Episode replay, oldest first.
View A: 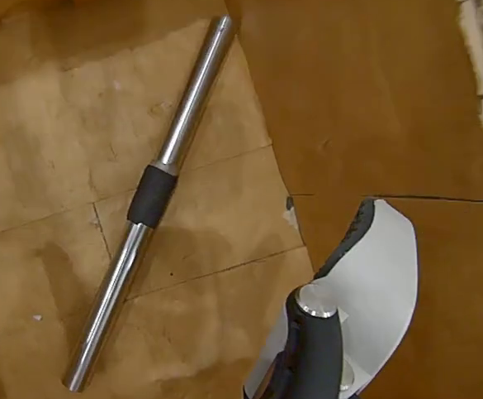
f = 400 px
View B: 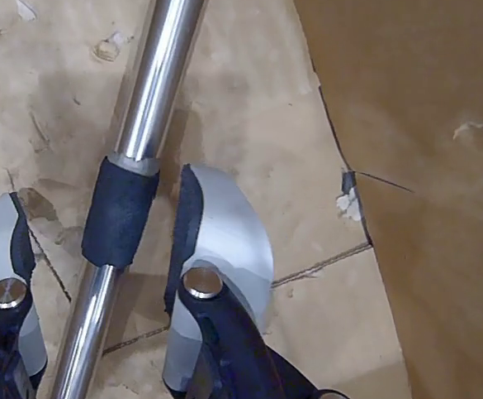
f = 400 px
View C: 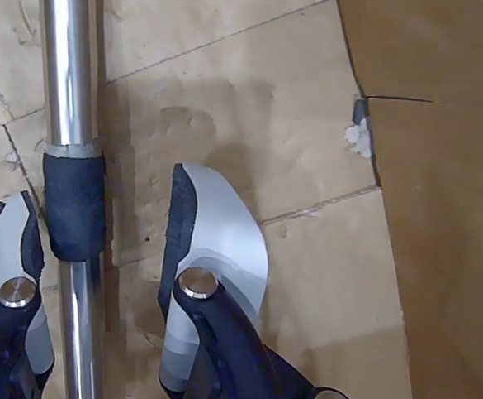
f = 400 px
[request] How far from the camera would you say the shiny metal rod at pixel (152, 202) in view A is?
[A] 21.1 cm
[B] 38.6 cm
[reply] A
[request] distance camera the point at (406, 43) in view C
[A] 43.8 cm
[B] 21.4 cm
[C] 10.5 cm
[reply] C
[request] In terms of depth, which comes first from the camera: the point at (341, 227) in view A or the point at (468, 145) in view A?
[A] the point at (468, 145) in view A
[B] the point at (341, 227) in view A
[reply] A
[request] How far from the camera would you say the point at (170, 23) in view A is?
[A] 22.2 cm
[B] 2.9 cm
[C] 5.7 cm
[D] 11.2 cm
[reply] A
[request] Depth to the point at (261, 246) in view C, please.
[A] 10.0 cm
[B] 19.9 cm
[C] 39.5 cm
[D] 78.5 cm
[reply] A
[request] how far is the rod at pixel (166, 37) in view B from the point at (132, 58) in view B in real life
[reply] 1.5 cm.
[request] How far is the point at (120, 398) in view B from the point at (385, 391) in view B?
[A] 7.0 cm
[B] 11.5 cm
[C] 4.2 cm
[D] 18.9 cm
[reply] B
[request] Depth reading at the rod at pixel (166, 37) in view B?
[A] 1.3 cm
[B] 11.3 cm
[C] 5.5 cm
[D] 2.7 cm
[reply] B
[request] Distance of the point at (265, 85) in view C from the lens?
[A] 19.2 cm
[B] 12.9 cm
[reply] B
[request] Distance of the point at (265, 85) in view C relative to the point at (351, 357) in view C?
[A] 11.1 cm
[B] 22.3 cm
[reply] A
